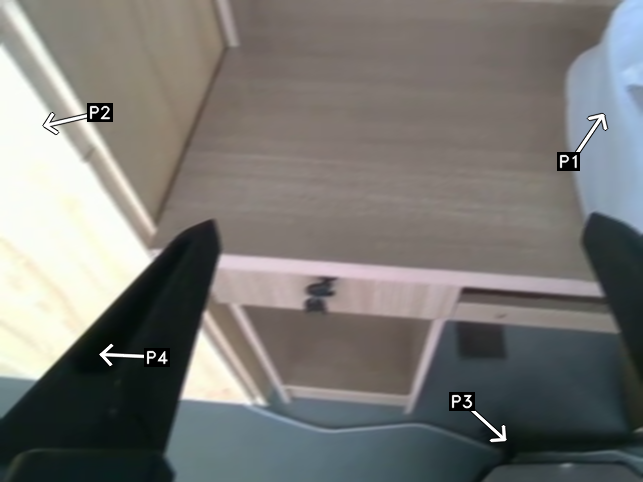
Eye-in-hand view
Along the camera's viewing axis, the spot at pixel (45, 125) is 355 mm out.
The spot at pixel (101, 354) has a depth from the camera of 89 mm.
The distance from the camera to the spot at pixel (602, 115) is 405 mm.
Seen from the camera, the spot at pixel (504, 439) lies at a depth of 972 mm.
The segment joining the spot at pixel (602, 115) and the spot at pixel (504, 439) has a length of 792 mm.
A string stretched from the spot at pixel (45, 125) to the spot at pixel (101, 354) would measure 326 mm.
